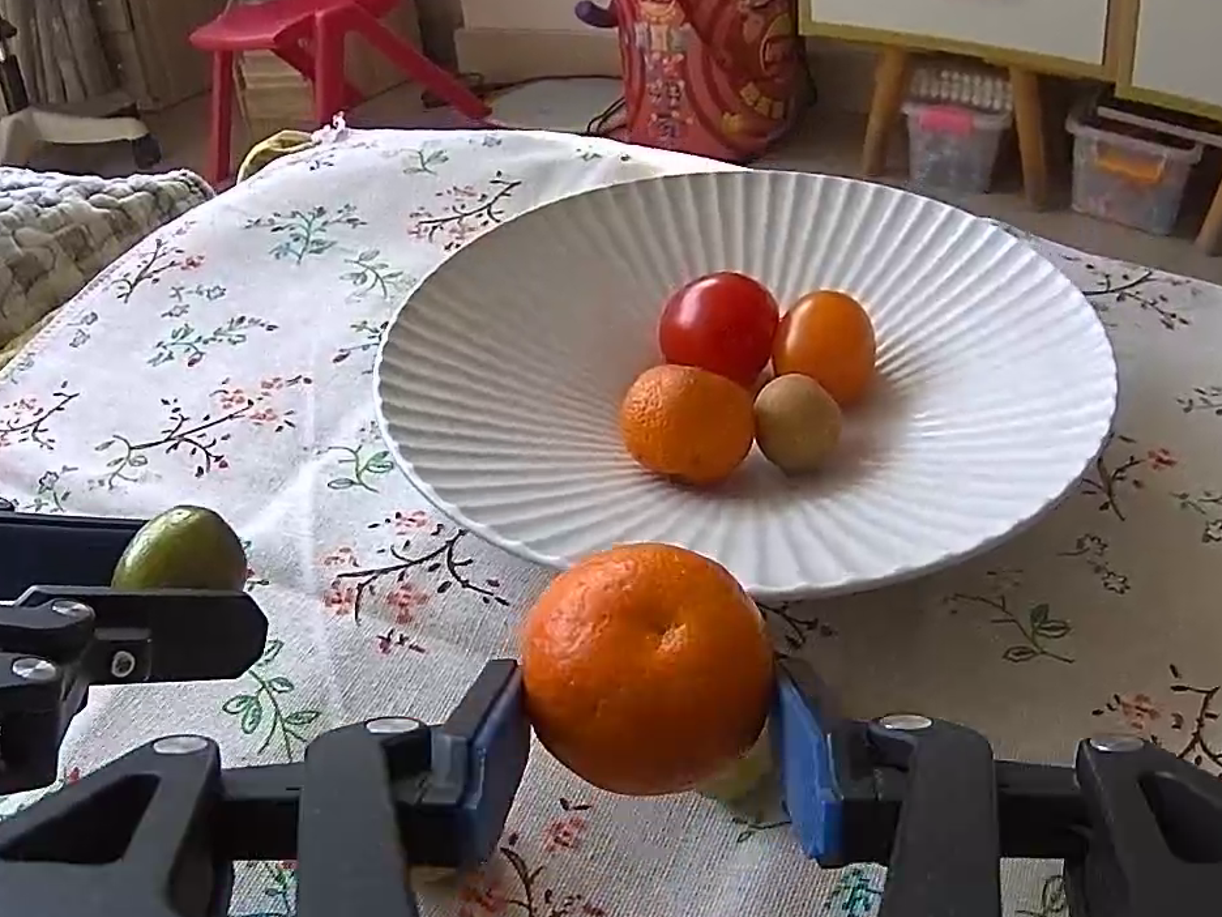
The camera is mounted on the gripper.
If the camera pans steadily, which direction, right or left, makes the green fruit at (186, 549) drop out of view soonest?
right
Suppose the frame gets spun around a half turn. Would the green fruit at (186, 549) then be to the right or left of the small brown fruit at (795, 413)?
right
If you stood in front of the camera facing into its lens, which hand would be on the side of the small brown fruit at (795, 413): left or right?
left
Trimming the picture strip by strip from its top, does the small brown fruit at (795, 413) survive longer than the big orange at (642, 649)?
no
